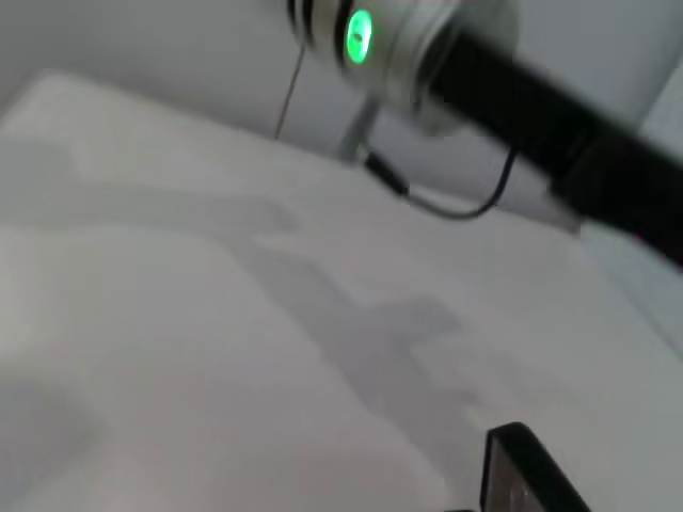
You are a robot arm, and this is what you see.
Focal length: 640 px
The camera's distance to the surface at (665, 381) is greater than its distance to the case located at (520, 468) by 0.262 metres.
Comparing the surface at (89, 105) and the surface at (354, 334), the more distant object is the surface at (89, 105).
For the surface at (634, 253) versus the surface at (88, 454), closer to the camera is the surface at (88, 454).
